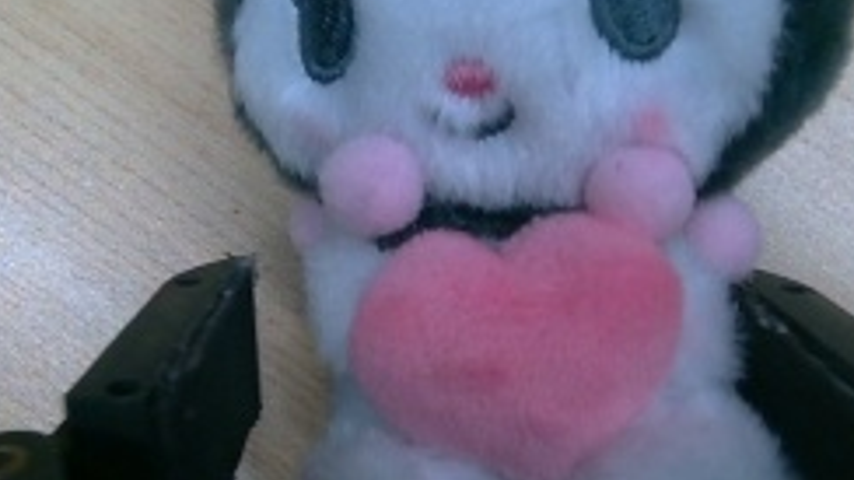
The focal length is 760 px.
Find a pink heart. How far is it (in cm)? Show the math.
Pixel: (512, 338)
Endpoints: (380, 275), (655, 389)
Apparent span = sqrt((655 - 380)^2 + (389 - 275)^2) = 298 px
Physical span: about 2.8 cm
Depth = focal length * physical span / apparent span = 760 * 2.8 / 298 = 7.1 cm
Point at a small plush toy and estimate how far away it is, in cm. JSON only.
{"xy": [533, 43], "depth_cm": 6.9}
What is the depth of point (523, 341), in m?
0.068
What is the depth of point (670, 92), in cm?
7.1
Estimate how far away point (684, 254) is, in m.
0.076
